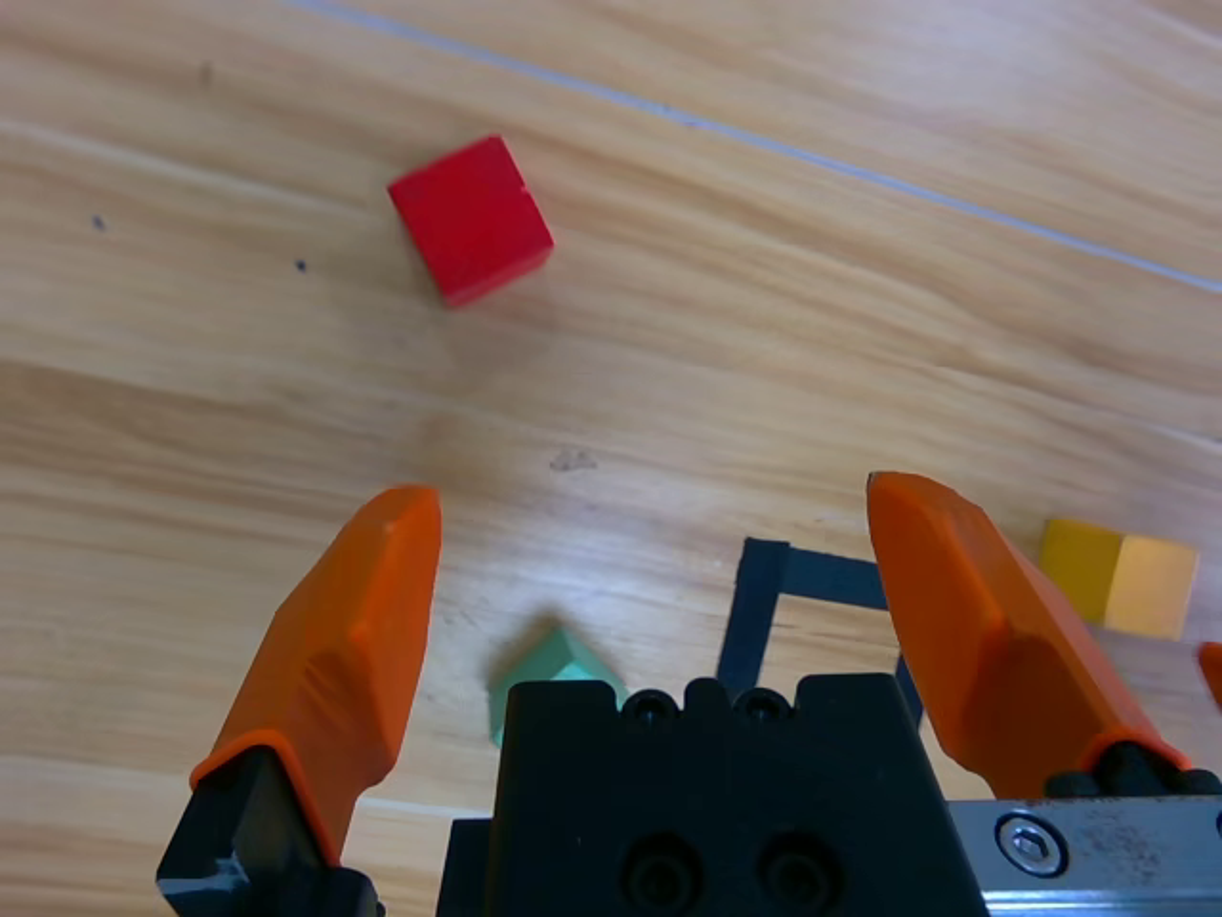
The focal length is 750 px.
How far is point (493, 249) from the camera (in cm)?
24.1
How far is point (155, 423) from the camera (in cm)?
26.4
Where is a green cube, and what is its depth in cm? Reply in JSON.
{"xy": [562, 658], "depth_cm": 27.1}
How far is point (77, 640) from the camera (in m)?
0.27
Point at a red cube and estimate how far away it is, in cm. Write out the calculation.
Location: (468, 211)
Opposite edges: (418, 248), (528, 193)
Apparent size = √((528 - 418)² + (248 - 193)²) = 123 px
Physical size ≈ 3.9 cm
Depth = focal length × physical size / apparent size = 750 × 3.9 / 123 = 23.8 cm
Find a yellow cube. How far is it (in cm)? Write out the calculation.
Location: (1127, 583)
Opposite edges: (1103, 625), (1124, 534)
Apparent size = √((1124 - 1103)² + (625 - 534)²) = 93 px
Physical size ≈ 3.8 cm
Depth = focal length × physical size / apparent size = 750 × 3.8 / 93 = 30.6 cm
